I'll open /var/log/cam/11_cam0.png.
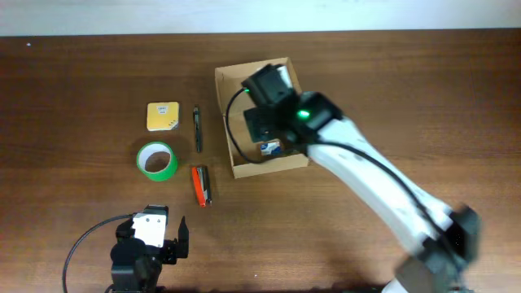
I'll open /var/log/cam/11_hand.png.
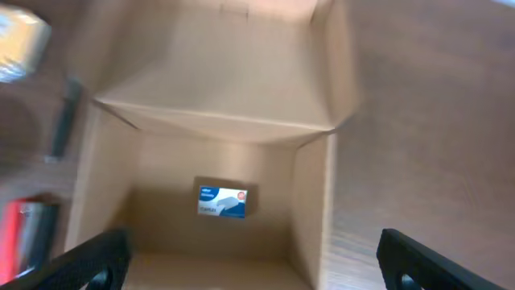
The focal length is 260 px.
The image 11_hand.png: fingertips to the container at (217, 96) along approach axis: 15.4 centimetres
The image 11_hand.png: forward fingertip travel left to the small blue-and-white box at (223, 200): 16.7 centimetres
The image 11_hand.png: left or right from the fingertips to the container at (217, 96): Left
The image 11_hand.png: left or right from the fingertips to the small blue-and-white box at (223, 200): Left
